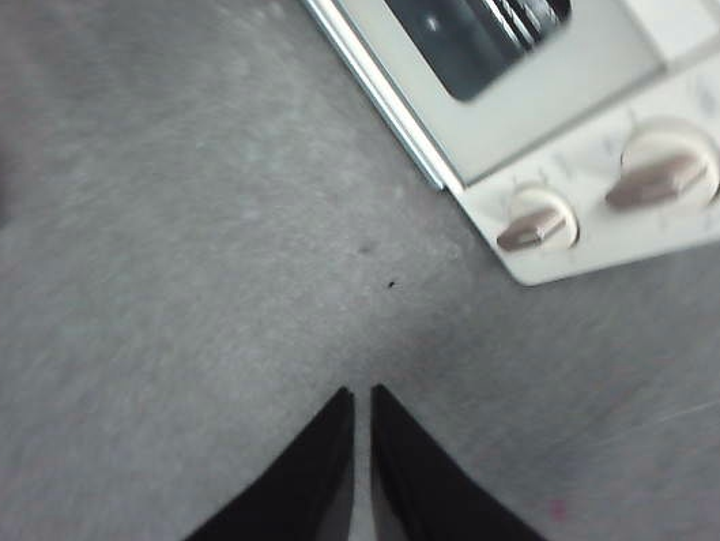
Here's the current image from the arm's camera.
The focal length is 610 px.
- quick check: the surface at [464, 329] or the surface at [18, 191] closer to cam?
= surface at [18, 191]
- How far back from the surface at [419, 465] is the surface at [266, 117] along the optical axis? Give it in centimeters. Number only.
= 24.6
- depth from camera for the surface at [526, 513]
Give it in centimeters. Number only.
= 34.5
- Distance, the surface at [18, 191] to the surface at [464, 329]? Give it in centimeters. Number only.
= 24.0
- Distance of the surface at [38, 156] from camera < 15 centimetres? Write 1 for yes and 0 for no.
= 0
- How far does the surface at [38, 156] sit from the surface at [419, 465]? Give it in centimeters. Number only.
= 27.1
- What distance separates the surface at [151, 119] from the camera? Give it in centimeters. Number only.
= 31.2
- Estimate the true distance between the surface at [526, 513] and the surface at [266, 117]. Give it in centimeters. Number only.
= 26.1
